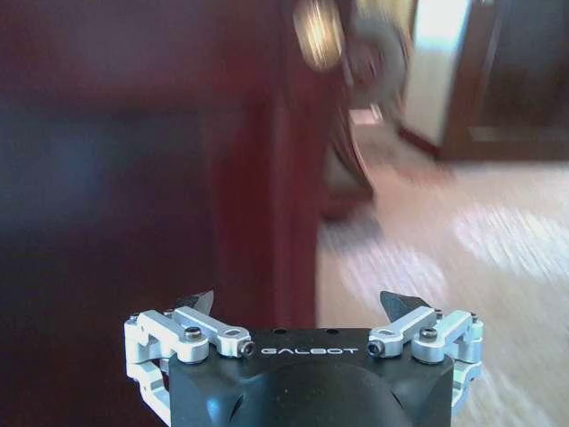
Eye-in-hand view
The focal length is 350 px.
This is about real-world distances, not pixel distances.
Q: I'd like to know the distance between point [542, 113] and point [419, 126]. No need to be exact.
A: 0.6 m
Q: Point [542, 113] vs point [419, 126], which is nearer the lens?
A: point [542, 113]
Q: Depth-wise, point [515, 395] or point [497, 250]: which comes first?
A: point [515, 395]
